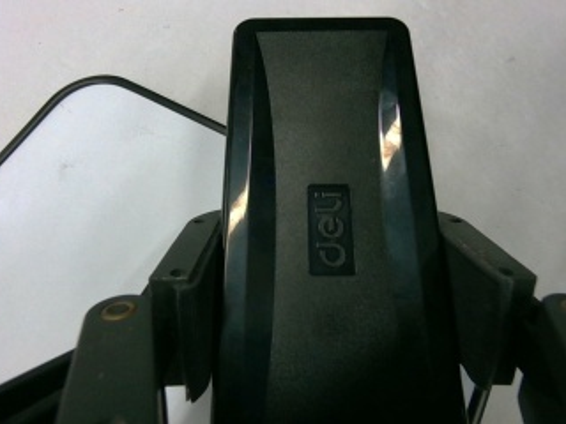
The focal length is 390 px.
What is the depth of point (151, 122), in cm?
13.1
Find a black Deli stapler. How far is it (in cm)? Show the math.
Location: (328, 219)
Edge pixels: (225, 220), (435, 220)
Size in the image = 435 - 225 = 210 px
Actual size ≈ 4.4 cm
Depth = focal length × actual size / size in the image = 390 × 4.4 / 210 = 8.2 cm
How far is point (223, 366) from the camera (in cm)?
7.2
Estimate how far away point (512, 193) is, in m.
0.12
